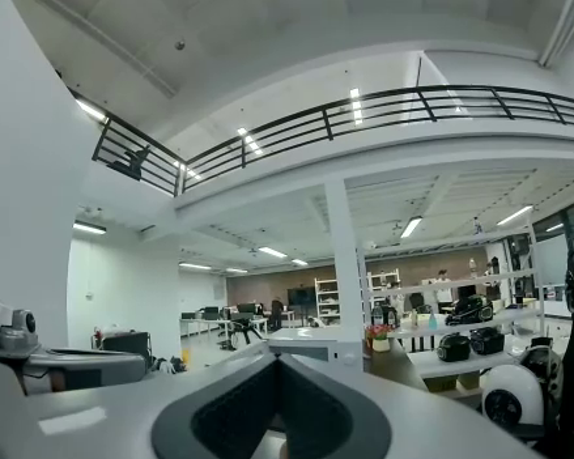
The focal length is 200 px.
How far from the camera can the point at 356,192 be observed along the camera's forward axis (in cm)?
274.7

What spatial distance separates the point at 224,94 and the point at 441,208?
4.442m

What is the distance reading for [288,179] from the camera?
2195 millimetres

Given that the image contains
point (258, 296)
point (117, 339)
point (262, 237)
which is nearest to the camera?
point (117, 339)

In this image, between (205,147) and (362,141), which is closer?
(362,141)

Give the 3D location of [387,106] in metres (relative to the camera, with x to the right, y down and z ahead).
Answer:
(1.277, -1.615, 2.267)

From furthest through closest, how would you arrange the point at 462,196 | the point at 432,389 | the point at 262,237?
the point at 262,237, the point at 462,196, the point at 432,389

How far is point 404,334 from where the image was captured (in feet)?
4.645

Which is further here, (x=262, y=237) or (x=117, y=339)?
(x=262, y=237)

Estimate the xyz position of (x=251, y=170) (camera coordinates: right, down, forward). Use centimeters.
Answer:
(-40.7, -69.4, 229.8)

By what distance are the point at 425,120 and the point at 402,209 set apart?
169.2cm

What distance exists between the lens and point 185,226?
2.830 metres

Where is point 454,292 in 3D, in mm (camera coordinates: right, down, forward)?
(4305, 1437, 4026)

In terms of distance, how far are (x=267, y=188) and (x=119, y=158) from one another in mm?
2302

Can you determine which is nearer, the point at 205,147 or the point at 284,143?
the point at 284,143

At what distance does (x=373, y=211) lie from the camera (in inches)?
133.59

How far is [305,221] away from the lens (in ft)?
12.083

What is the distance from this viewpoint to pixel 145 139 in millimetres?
2737

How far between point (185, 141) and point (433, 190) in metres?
6.318

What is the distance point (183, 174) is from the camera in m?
3.147

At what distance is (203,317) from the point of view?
4.869m

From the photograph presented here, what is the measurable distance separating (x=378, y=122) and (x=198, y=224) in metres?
2.809

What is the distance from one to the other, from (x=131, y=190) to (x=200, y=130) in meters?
3.884
